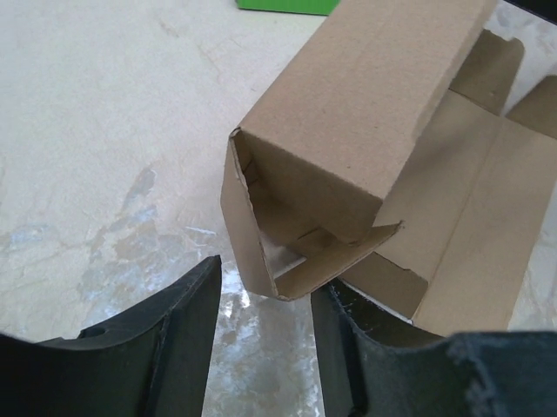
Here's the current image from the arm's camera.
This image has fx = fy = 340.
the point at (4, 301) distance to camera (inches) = 8
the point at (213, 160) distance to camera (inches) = 9
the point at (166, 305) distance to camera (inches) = 4
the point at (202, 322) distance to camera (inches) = 4
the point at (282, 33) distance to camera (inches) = 11
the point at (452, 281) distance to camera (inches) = 8
